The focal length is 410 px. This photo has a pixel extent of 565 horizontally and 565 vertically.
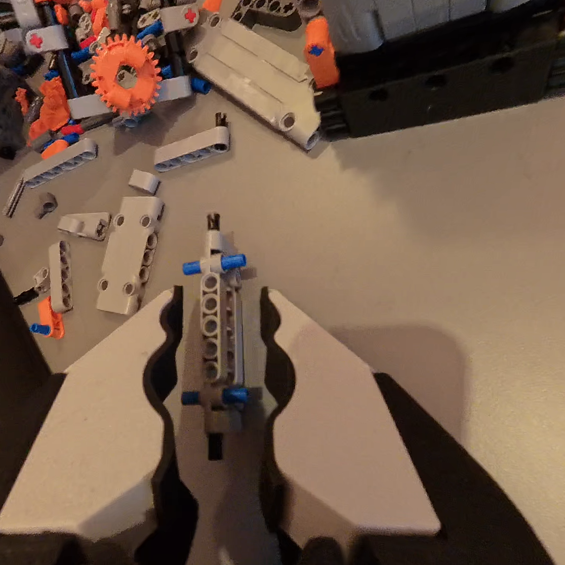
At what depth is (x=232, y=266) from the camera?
14.6 cm

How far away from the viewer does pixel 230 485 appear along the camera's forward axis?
145 mm

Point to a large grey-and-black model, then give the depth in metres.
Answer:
(445, 28), 0.132 metres

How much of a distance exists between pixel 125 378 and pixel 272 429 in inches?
1.36

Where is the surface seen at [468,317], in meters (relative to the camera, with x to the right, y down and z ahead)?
(0.055, 0.013, 0.137)

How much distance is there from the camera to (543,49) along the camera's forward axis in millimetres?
129

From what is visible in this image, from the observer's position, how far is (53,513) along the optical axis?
0.06 meters

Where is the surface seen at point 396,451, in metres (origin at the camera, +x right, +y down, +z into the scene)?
(0.020, 0.032, 0.076)

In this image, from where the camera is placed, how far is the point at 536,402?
12.4 cm

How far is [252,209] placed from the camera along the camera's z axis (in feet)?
0.58

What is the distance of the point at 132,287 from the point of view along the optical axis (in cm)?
17.8

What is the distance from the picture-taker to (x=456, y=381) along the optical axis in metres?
0.13
